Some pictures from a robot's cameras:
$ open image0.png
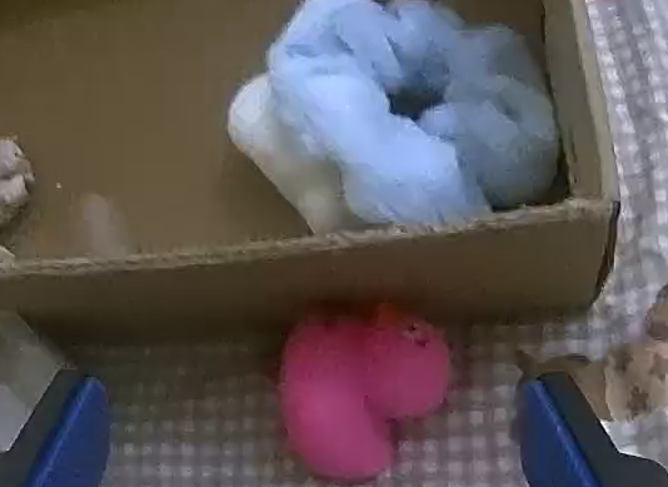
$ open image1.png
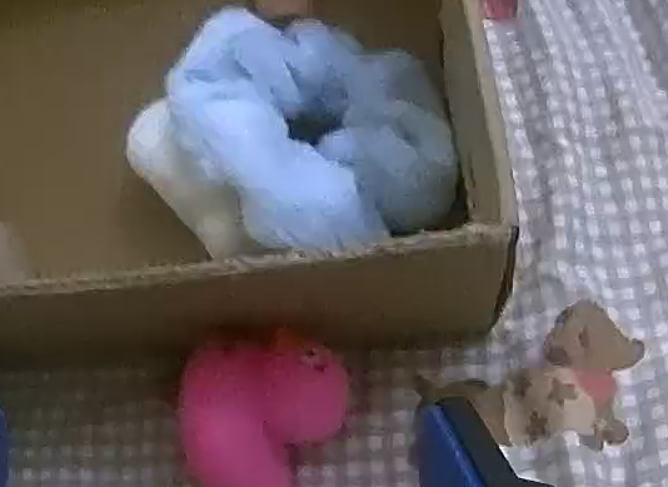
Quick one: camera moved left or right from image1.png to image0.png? left
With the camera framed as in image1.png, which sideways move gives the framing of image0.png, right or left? left
